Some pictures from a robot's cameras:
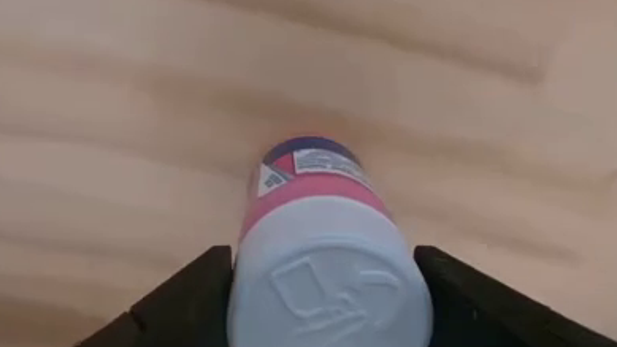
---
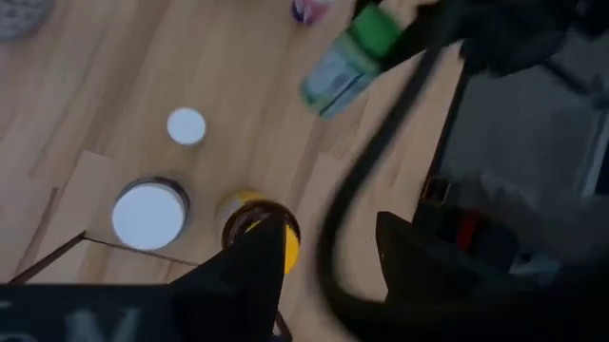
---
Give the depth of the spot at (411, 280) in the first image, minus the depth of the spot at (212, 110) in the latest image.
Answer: -266 millimetres
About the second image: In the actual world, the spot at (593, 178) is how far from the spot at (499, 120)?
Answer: ~825 millimetres
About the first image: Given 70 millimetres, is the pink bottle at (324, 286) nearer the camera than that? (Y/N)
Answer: N
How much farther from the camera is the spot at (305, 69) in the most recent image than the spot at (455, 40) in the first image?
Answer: 228 millimetres
